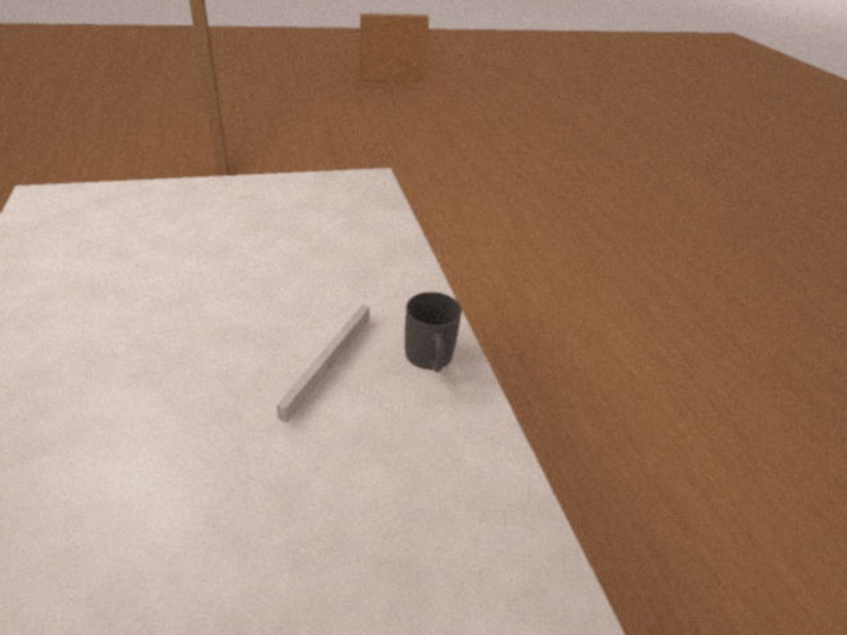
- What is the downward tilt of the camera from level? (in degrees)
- 39 deg.
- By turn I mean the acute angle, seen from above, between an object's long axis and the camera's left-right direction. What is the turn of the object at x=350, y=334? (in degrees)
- 67 deg.
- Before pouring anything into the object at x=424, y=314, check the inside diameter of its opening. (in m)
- 0.066 metres.
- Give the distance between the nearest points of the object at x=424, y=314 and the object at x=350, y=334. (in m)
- 0.066 metres.
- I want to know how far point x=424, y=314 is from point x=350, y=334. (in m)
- 0.102 metres.
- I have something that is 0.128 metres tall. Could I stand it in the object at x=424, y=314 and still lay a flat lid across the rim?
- No.
